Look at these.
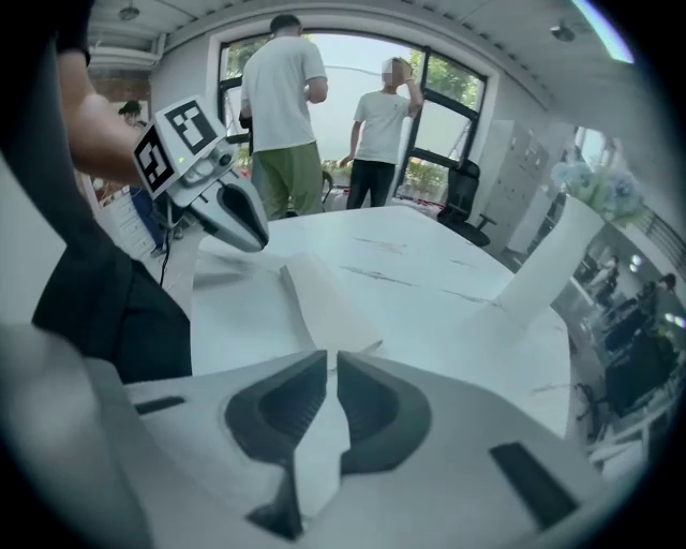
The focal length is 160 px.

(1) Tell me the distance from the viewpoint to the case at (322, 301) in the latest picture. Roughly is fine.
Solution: 0.20 meters.
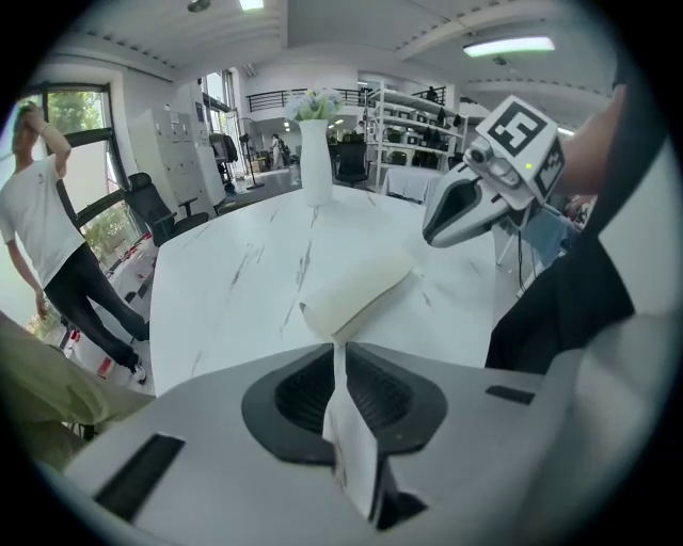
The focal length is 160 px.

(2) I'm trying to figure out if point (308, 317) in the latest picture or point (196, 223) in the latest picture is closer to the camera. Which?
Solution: Point (308, 317) in the latest picture.
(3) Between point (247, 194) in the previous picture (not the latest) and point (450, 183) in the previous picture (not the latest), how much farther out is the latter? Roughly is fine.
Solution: 1.20 meters.
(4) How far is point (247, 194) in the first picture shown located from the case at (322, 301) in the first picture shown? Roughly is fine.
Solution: 0.18 meters.
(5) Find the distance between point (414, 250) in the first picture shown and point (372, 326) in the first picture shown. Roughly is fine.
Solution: 0.24 meters.
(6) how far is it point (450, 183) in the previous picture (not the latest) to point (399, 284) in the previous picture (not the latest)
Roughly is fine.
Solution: 1.89 meters.
